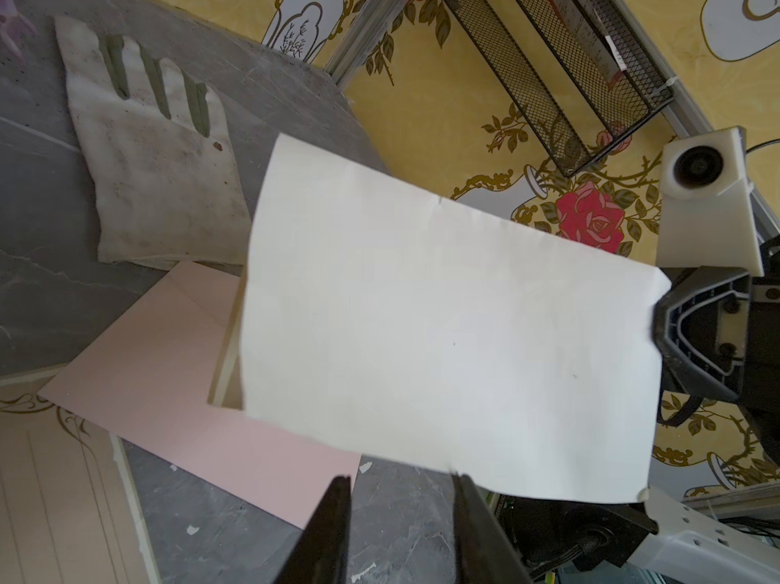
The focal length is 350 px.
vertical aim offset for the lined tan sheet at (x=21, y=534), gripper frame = 0.085 m down.
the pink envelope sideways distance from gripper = 0.174 m left.
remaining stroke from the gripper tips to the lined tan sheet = 0.040 m.
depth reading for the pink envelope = 0.229 m.
